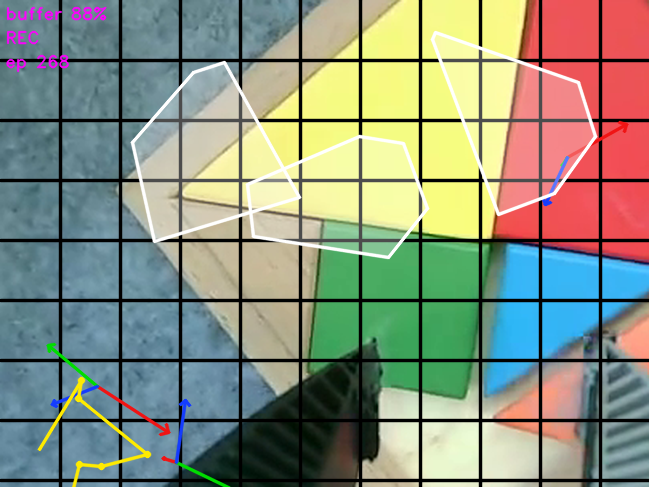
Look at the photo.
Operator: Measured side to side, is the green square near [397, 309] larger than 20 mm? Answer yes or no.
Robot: Yes.
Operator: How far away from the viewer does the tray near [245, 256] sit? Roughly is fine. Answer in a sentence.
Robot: The camera is 157 mm from the tray near [245, 256].
